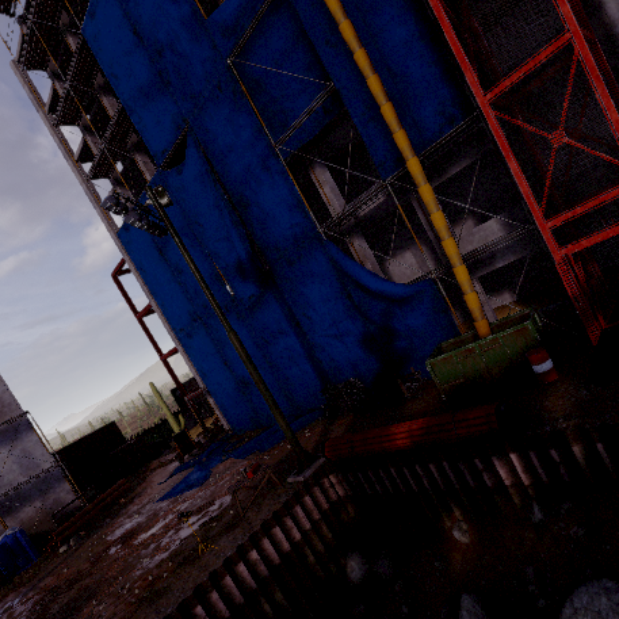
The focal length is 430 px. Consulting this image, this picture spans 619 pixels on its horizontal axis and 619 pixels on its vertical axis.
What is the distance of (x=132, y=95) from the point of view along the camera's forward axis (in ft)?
81.1

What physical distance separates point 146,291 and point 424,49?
27.4 m

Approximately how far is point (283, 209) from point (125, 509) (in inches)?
809

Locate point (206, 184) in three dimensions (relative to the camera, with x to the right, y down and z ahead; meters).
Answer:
(-5.00, -6.11, 22.76)

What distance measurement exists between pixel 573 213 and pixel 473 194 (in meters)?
8.95

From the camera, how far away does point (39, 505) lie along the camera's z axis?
2949 centimetres

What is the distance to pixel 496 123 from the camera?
1244 cm

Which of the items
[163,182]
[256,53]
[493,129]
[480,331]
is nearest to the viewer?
[493,129]

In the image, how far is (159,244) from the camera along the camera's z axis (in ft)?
92.7

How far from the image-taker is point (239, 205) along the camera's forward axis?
22.2 m

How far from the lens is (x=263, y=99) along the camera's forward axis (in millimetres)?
19572

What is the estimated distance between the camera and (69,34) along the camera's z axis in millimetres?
29603

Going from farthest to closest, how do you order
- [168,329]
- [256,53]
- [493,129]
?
[168,329]
[256,53]
[493,129]

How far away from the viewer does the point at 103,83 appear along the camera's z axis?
96.9 feet

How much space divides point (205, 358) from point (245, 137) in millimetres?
14975

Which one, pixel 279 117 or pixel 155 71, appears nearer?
pixel 279 117

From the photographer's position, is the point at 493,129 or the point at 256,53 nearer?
the point at 493,129

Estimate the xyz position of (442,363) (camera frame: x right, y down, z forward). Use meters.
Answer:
(4.49, 1.85, 14.09)

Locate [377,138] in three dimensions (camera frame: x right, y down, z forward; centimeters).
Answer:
(255, -616, 1620)

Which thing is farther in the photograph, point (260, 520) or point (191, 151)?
point (191, 151)

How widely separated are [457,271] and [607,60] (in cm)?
734

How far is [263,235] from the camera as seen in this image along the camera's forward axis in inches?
860

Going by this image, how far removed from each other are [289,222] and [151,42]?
10.9 meters
